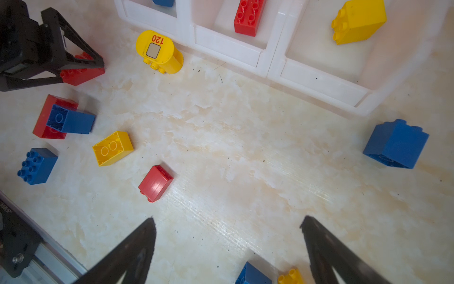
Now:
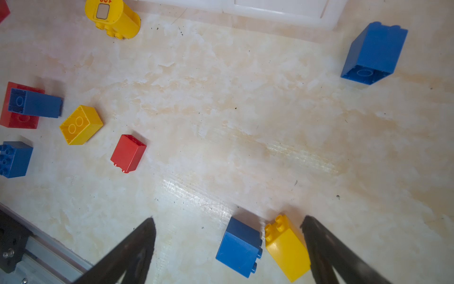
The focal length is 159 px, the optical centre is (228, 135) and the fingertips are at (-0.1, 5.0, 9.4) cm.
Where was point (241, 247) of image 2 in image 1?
out of view
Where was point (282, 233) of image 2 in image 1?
out of view
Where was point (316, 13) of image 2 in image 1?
[352, 103]
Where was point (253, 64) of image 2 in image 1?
[285, 125]
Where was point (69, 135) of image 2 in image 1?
[101, 157]
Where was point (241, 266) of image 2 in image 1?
out of view
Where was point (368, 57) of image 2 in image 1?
[392, 150]
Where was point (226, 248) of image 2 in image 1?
out of view
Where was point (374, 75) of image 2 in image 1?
[394, 161]
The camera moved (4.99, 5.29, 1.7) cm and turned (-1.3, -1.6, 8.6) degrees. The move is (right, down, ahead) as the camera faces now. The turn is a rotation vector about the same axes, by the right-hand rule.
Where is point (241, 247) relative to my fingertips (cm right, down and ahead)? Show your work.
Same point in image 1: out of view, so can't triangulate
Depth by eye ≈ 16.6 cm
Right of the camera ≈ 1.4 cm
Down from the camera ≈ 10.9 cm
From the fingertips = (right, down, depth) − fingertips = (1.4, 10.9, 16.6) − (-0.1, 5.0, 9.4) = (1.5, 5.9, 7.2) cm
Between the fingers? no
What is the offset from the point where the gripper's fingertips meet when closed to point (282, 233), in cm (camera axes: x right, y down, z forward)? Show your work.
Same point in image 1: out of view, so can't triangulate
Depth by eye ≈ 15.9 cm
Right of the camera ≈ 5.4 cm
Down from the camera ≈ 9.1 cm
From the fingertips = (right, down, depth) − fingertips = (5.4, 9.1, 15.9) − (-0.1, 5.0, 9.4) = (5.5, 4.1, 6.5) cm
Between the fingers? no
